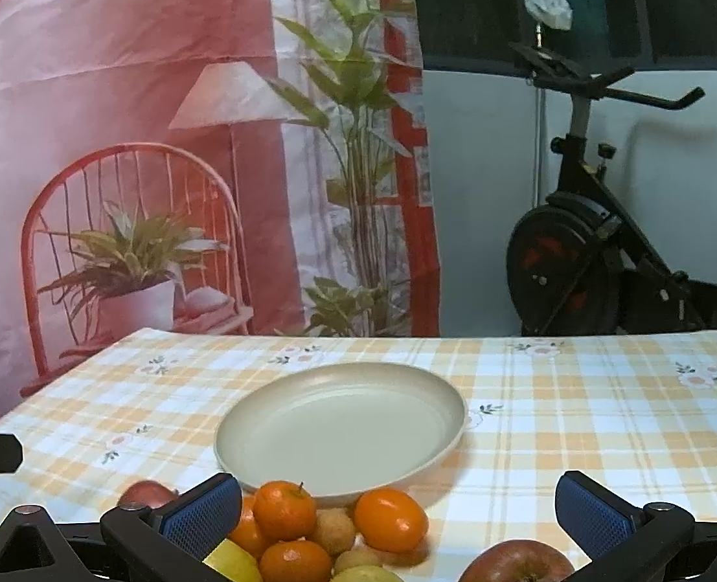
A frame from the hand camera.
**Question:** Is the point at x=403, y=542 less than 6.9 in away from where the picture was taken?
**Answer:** no

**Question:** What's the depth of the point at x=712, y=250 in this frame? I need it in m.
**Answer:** I'd estimate 1.127 m.

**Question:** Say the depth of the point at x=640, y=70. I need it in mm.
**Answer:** Roughly 1324 mm.

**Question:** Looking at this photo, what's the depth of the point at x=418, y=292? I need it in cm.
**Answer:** About 116.9 cm.

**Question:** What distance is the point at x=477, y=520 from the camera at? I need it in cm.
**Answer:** 26.3 cm from the camera.

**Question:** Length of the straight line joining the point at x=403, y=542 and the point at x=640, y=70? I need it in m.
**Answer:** About 1.694 m apart.

